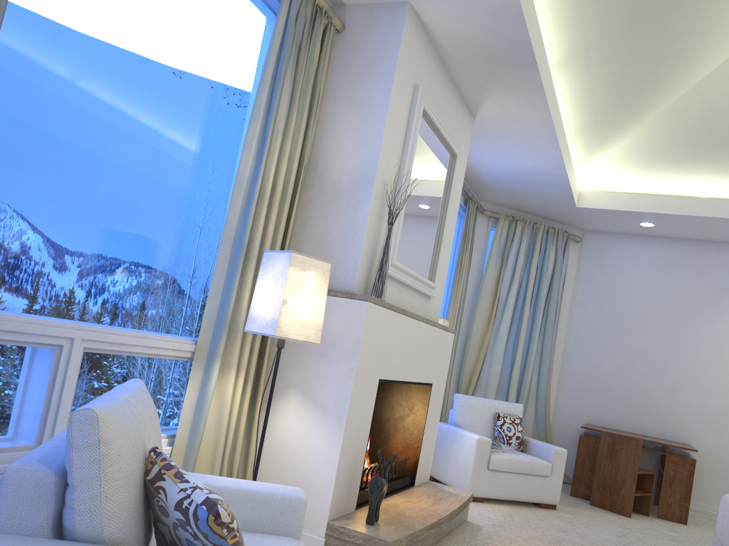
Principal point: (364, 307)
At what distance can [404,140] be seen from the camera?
3.06 metres

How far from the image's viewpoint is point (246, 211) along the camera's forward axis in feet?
8.27

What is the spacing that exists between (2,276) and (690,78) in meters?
4.62

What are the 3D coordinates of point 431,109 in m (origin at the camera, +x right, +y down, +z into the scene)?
(0.35, -1.02, 3.26)

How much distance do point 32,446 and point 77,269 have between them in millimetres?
552

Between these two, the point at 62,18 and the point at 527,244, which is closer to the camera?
the point at 62,18

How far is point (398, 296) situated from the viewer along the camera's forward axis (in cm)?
328

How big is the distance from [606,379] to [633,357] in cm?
32

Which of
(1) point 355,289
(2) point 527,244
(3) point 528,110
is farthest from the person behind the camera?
(2) point 527,244

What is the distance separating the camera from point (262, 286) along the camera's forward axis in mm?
2364

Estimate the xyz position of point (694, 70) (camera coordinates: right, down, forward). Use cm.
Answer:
(232, -166, 442)

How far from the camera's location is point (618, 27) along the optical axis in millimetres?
3609

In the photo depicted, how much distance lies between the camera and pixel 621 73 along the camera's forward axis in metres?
4.13

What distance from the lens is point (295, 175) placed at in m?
2.73

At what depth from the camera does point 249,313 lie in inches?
94.0

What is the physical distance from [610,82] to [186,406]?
347 cm

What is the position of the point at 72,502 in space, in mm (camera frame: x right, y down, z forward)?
(-528, 355, 1143)

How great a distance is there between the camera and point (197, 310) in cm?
255

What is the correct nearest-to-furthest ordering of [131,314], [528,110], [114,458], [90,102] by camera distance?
[114,458] < [90,102] < [131,314] < [528,110]

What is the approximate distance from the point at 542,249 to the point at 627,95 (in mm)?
1905

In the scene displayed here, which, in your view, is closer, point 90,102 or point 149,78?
point 90,102

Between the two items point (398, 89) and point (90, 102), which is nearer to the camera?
point (90, 102)

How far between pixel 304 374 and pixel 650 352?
14.4 ft
